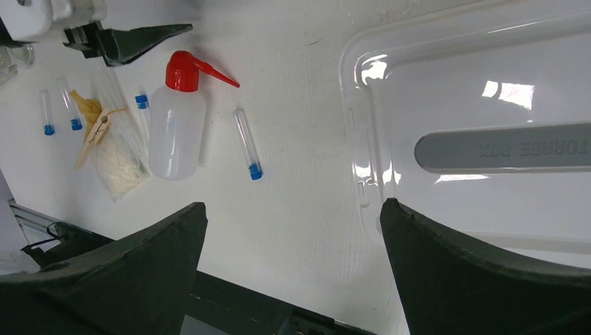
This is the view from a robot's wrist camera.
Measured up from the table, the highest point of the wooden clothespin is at 3.1 cm.
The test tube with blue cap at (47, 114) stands 2.9 cm high.
